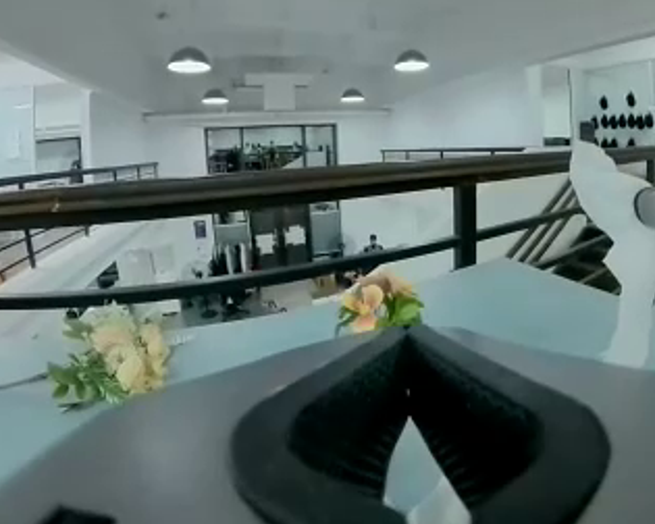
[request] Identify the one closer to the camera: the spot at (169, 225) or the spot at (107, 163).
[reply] The spot at (107, 163).
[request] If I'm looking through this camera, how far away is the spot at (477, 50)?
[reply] About 11.3 ft.
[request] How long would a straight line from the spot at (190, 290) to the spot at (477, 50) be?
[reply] About 15.5 ft.
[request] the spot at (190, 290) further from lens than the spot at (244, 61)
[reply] Nope.
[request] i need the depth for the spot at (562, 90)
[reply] About 10.5 ft.
